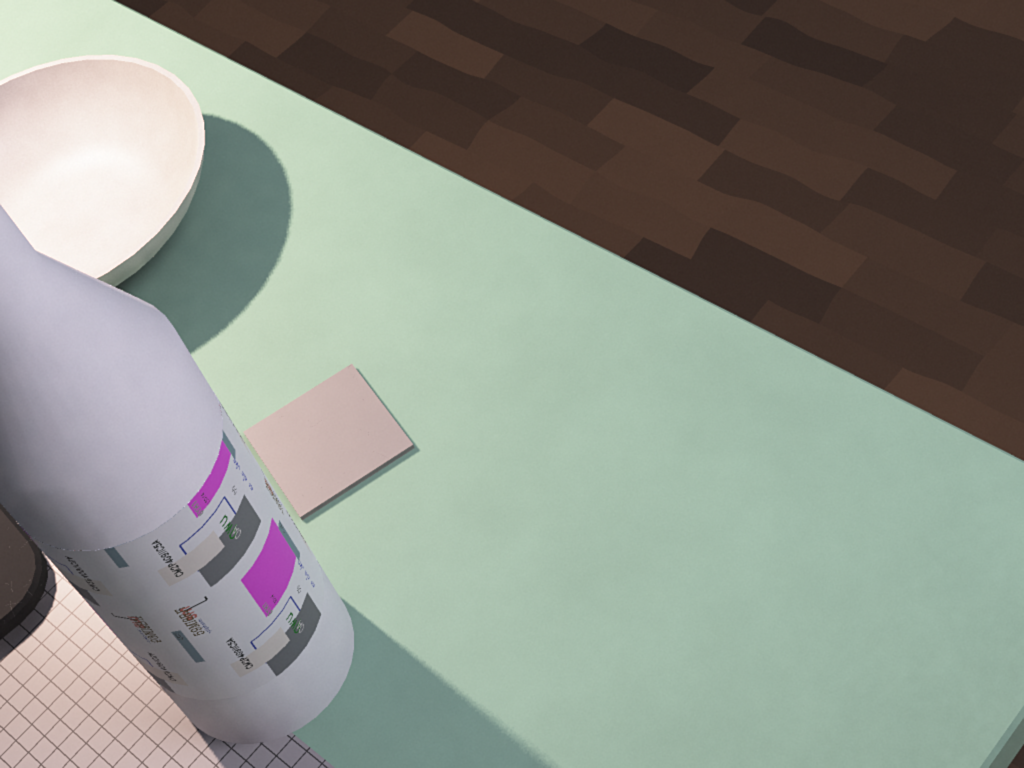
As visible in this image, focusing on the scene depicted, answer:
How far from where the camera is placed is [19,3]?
95.6 cm

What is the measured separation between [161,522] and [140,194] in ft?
1.15

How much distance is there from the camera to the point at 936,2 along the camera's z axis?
1749 millimetres

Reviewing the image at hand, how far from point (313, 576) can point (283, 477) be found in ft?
0.34

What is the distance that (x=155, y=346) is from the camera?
503 mm

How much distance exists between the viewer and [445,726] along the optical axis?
62.6 centimetres

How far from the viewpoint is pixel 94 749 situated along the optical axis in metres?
0.65

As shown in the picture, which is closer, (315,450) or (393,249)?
(315,450)

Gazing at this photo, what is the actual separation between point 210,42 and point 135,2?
148mm

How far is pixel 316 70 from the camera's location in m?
1.90

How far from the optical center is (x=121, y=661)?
2.212 feet

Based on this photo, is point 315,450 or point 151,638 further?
point 315,450

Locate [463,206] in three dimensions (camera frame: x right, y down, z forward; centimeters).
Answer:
(-2.3, -8.5, 78.4)

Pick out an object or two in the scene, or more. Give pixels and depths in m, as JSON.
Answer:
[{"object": "bowl", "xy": [99, 160], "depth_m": 0.853}]

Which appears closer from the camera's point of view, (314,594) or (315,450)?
(314,594)

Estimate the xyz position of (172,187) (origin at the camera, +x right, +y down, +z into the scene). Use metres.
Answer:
(-0.169, -0.098, 0.821)

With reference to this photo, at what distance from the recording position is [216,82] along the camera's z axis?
87.6 centimetres

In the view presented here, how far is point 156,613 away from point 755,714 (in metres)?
0.22
